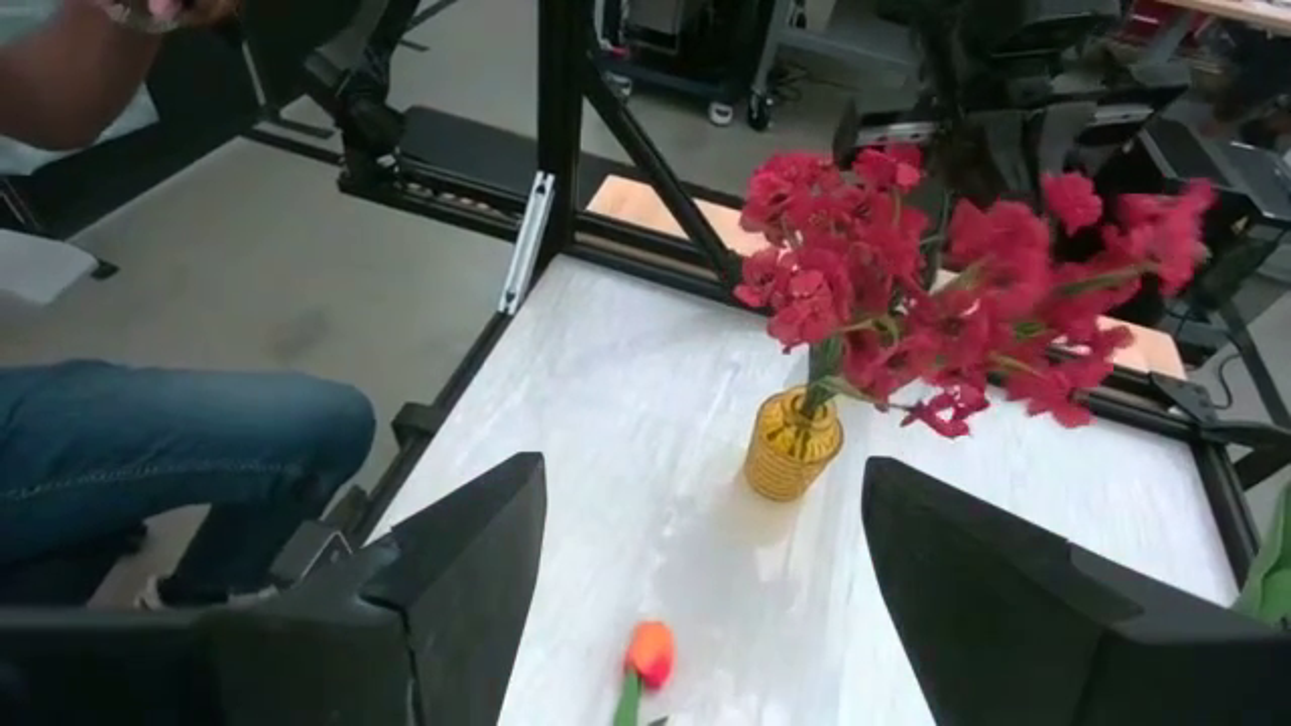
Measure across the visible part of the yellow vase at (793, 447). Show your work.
Actual span ~ 6.8 cm
Edge pixels: (754, 423), (826, 467)
Span in the image = sqrt((826 - 754)**2 + (467 - 423)**2) = 84 px
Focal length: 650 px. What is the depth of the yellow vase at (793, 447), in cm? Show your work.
Distance = focal length * actual span / span in the image = 650 * 6.8 / 84 = 52.6 cm
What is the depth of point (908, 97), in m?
0.348
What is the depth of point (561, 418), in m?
0.604
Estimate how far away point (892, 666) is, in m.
0.491
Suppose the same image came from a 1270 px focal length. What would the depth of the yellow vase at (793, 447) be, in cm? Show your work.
Distance = focal length * actual span / span in the image = 1270 * 6.8 / 84 = 102.8 cm
